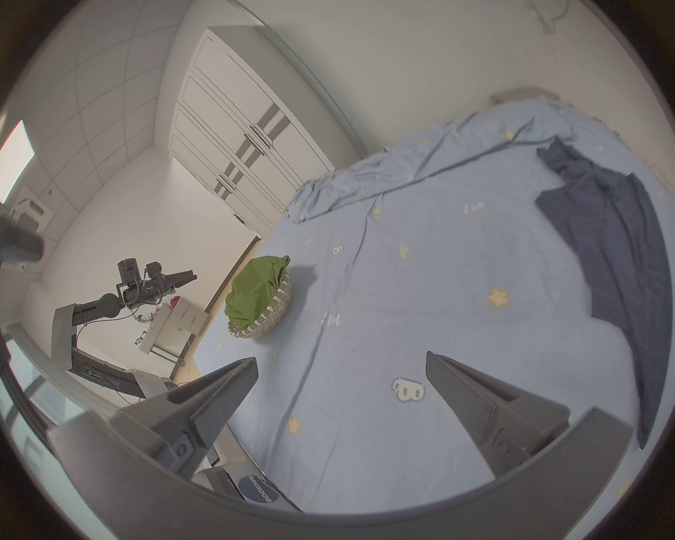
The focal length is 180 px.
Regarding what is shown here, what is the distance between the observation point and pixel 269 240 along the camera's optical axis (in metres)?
1.202

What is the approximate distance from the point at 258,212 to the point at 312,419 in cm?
215.3

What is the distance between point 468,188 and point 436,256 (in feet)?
0.797

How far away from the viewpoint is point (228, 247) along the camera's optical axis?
2990 mm

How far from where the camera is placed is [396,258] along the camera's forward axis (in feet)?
1.348

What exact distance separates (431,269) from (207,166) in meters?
2.350

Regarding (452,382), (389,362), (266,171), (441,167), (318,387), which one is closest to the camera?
(452,382)

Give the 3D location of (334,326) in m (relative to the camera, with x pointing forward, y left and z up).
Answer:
(0.396, 0.005, -0.126)

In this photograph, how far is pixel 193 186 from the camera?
2.396 metres

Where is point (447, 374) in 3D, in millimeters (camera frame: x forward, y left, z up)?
(67, -50, -47)

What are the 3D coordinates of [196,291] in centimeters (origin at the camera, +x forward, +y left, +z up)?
(262.4, 238.7, -36.1)

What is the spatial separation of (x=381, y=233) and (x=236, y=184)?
189.5 cm

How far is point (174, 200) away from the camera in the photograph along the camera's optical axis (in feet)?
7.377

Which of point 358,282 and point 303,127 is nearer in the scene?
point 358,282

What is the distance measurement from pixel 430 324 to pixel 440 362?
0.232m

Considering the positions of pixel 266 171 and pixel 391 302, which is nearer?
pixel 391 302

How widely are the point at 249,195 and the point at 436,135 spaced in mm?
1853

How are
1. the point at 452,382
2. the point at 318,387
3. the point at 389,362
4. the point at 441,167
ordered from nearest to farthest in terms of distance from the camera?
the point at 452,382 < the point at 389,362 < the point at 318,387 < the point at 441,167

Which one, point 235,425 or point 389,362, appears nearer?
point 389,362

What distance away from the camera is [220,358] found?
2.005ft

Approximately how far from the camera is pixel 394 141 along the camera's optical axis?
1324 mm

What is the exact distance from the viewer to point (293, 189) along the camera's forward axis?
5.074ft

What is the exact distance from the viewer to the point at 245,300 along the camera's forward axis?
1.768 ft
